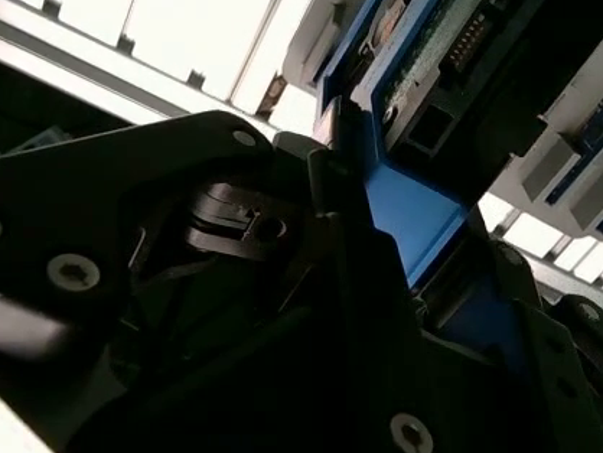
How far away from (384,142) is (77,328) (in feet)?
0.275

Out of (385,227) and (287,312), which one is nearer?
(287,312)

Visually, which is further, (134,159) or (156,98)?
(156,98)

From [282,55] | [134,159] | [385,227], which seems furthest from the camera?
[282,55]

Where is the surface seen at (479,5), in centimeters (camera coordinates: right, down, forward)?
(3.7, -4.6, 11.3)

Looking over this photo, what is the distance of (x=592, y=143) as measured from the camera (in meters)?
0.281

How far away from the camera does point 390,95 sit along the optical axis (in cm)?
14.5

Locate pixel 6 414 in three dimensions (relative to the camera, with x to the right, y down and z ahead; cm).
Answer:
(-3.2, 2.0, 6.5)

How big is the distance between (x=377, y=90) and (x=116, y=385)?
4.27 inches

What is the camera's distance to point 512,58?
4.26 inches

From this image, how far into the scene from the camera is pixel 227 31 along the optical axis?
294mm

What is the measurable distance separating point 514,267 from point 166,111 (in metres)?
0.246

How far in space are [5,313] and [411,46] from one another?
0.118 metres

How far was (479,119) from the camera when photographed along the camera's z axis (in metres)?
0.116

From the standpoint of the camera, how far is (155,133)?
0.332ft

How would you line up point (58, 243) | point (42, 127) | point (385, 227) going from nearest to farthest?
point (58, 243) < point (385, 227) < point (42, 127)

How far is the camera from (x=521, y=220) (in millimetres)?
339

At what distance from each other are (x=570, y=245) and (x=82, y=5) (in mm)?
311

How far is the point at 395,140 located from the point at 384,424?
7.2 cm

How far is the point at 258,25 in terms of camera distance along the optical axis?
0.955 feet

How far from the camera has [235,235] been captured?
110 millimetres

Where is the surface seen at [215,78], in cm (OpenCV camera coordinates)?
(-4.6, -8.0, 30.8)

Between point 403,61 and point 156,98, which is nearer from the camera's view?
point 403,61
